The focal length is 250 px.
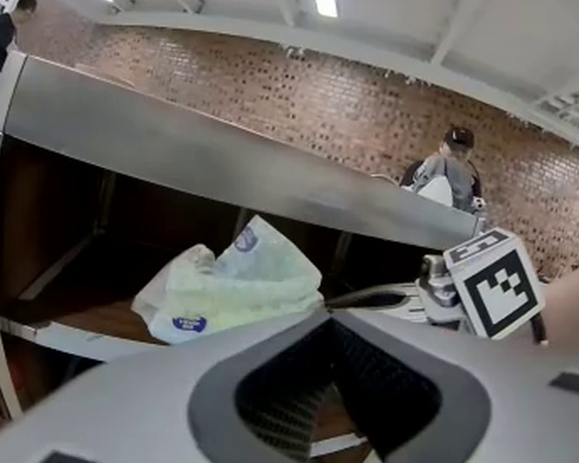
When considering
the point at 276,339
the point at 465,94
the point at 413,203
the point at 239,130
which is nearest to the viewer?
the point at 276,339

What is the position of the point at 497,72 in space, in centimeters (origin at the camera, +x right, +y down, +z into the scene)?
(219.6, -160.4, 182.0)

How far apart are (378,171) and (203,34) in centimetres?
260.8

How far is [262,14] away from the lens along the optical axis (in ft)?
7.35

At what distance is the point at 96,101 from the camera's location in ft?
0.61

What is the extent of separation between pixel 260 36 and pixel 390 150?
1900 millimetres

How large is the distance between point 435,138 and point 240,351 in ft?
8.90

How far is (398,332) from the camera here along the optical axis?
90 mm

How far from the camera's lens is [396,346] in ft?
0.26

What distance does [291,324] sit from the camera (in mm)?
103

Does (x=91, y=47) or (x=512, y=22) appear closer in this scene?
(x=512, y=22)

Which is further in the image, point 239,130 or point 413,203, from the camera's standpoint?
point 413,203

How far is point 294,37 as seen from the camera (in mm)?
2224

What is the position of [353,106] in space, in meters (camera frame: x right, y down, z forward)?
(0.633, -1.245, 2.274)

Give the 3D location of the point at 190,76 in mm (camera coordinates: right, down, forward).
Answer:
(-1177, -1735, 2481)

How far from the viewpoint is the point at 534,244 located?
204.0 centimetres

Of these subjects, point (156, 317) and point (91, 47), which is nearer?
point (156, 317)

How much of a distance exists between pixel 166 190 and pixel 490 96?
3.02 meters

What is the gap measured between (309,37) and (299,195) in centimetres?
277.9

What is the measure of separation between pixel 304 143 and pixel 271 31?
137.2 cm

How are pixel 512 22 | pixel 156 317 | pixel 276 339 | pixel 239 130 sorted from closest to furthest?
pixel 276 339, pixel 156 317, pixel 239 130, pixel 512 22

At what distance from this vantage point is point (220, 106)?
2470 mm

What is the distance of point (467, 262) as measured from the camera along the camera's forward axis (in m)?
0.18
